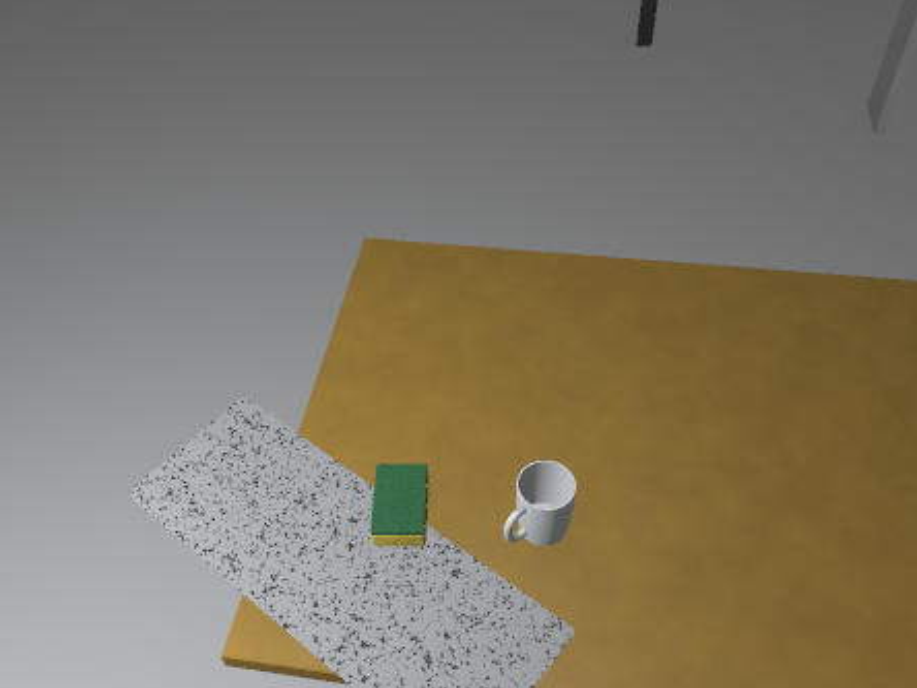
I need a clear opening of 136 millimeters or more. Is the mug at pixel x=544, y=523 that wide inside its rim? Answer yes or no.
no

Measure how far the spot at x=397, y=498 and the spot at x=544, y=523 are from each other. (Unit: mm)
191 millimeters

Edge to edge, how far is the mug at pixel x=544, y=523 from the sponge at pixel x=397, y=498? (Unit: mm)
99 millimeters

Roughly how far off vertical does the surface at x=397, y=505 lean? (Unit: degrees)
90 deg

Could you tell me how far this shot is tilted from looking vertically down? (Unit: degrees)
42 deg

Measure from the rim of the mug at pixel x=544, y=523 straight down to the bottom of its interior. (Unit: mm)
85 millimeters

